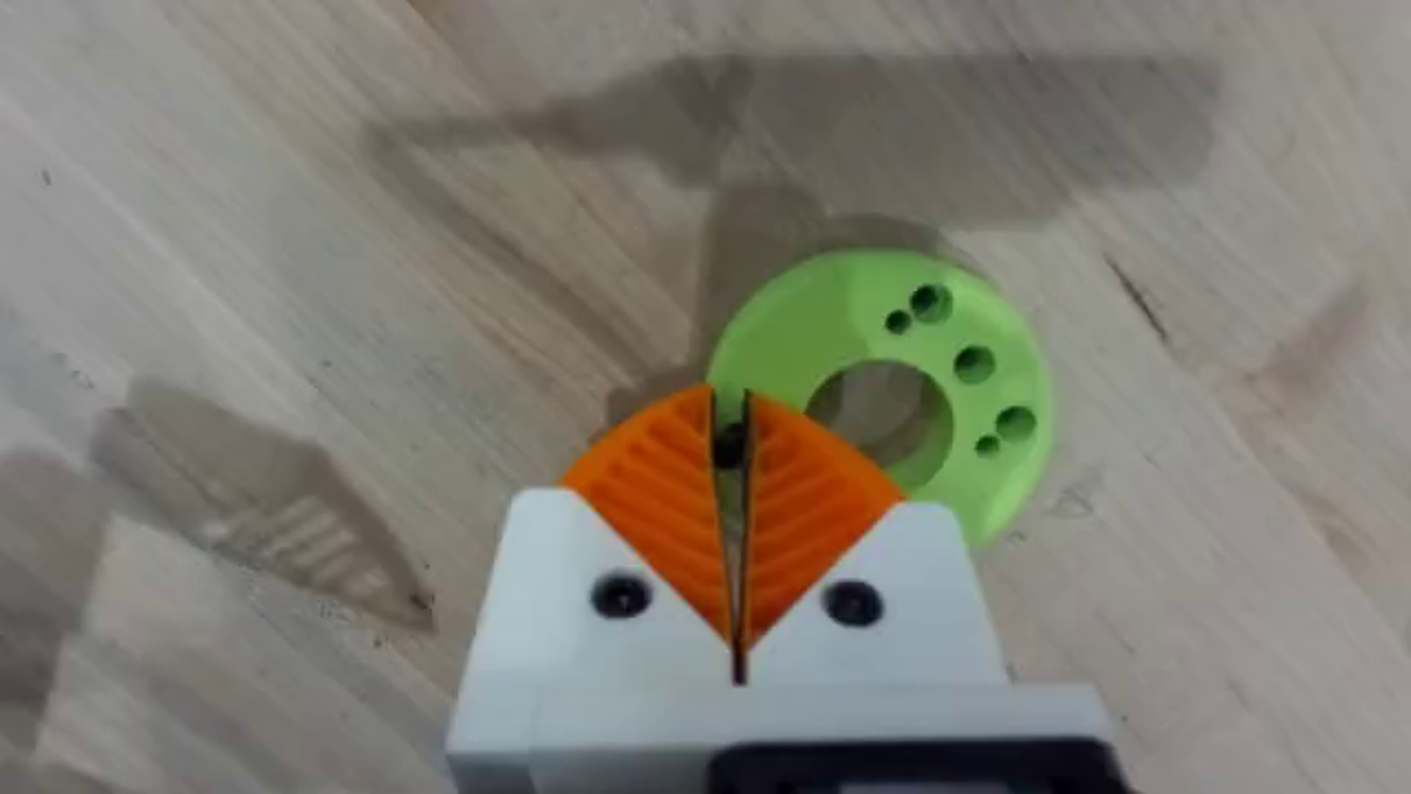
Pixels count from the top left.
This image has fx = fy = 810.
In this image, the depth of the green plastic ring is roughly 17.9 cm.
